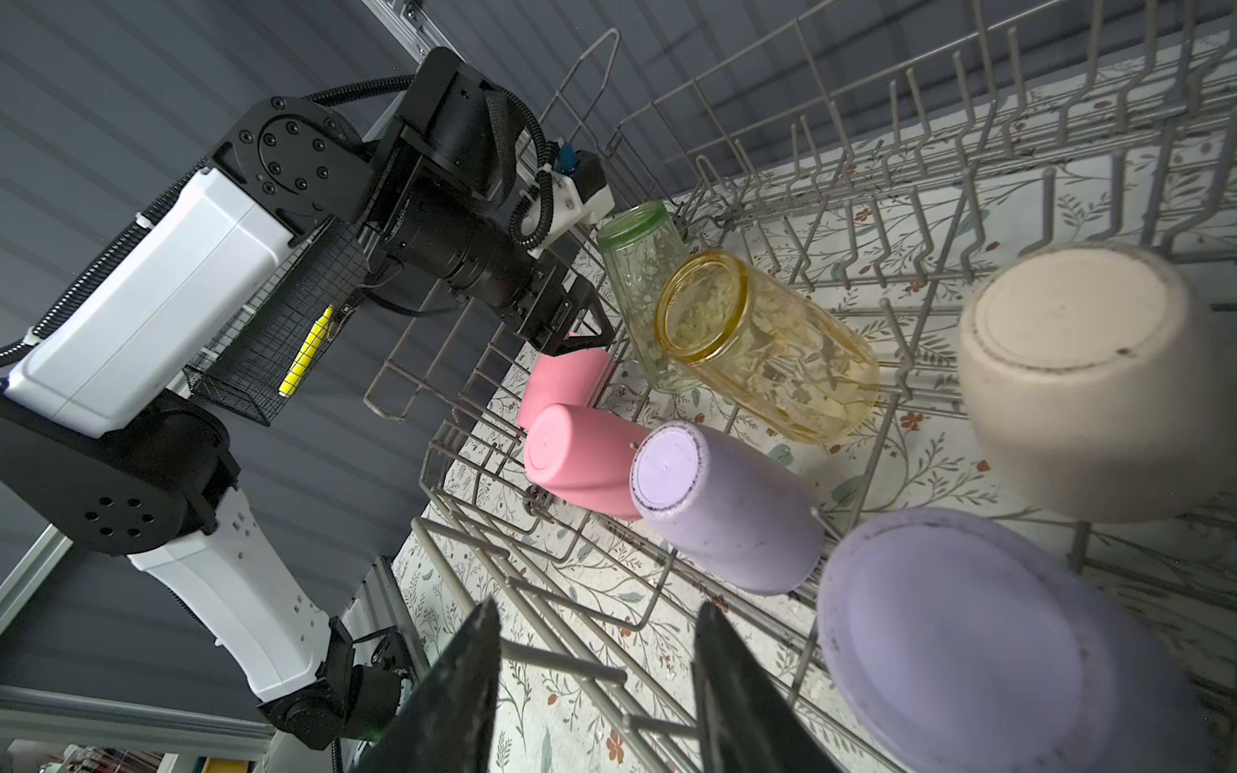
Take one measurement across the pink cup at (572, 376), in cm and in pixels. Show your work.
Physical span ~ 10.5 cm
Opposite edges: (523, 396), (612, 361)
Span in the image = sqrt((612 - 523)**2 + (396 - 361)**2) = 96 px
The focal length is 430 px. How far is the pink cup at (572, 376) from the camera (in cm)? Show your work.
Distance from the camera = focal length * physical span / span in the image = 430 * 10.5 / 96 = 47.0 cm
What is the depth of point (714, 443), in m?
0.220
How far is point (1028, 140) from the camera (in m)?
0.340
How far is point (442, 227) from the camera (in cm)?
29.7
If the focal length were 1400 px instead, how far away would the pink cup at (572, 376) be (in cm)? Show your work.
Distance from the camera = focal length * physical span / span in the image = 1400 * 10.5 / 96 = 153.1 cm
